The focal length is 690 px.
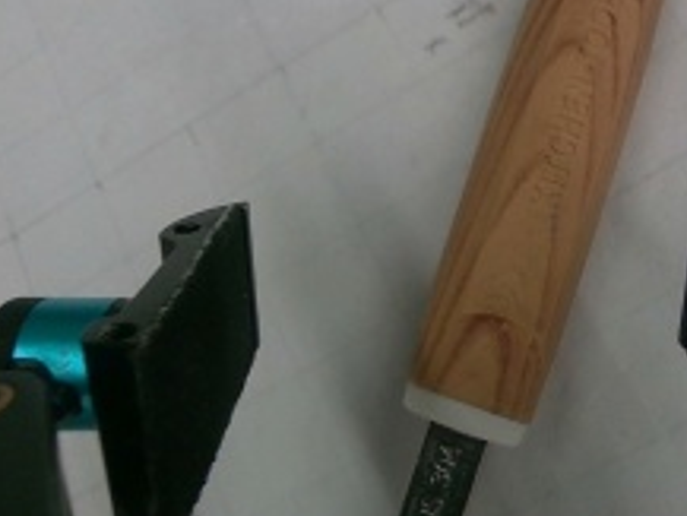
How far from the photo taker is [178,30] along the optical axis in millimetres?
152

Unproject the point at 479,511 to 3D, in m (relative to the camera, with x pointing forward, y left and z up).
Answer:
(0.117, -0.023, -0.043)

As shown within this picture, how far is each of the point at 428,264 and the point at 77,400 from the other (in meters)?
0.07

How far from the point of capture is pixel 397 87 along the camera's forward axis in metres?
0.13

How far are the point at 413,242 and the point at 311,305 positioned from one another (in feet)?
0.07

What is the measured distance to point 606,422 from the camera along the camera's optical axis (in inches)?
4.42

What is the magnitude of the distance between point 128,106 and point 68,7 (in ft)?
0.11

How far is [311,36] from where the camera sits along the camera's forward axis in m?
0.14

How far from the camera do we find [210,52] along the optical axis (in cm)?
14.9

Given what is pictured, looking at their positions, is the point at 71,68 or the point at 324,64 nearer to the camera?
the point at 324,64

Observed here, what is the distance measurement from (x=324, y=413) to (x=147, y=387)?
6.6cm

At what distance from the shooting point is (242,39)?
14.7 cm

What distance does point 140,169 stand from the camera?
0.15 m

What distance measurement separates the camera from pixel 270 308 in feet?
0.44

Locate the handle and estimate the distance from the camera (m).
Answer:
[549,175], 0.107 m

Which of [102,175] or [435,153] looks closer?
[435,153]

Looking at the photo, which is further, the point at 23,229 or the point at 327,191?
the point at 23,229

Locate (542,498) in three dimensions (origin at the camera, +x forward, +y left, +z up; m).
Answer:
(0.114, -0.033, -0.040)
